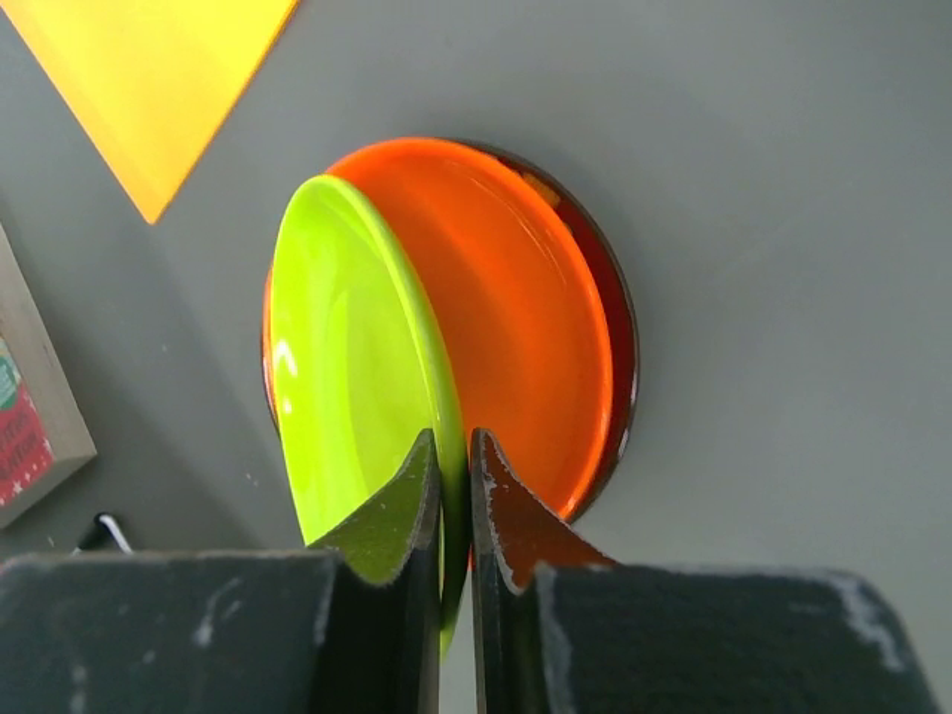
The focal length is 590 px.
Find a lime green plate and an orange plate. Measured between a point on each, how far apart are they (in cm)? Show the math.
Lime green plate: pixel (359, 353), depth ≈ 20.5 cm
Orange plate: pixel (500, 267), depth ≈ 17.9 cm
Gap in the image plane ≈ 5.5 cm
Depth gap = 20.5 - 17.9 = 2.6 cm
Total distance = √(gap in the image plane² + depth gap²) = √(5.5² + 2.6²) = 6.1 cm
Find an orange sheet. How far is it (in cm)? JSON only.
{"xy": [150, 73], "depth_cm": 28.8}
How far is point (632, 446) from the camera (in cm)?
20.6
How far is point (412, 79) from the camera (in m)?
0.229
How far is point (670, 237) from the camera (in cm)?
19.5
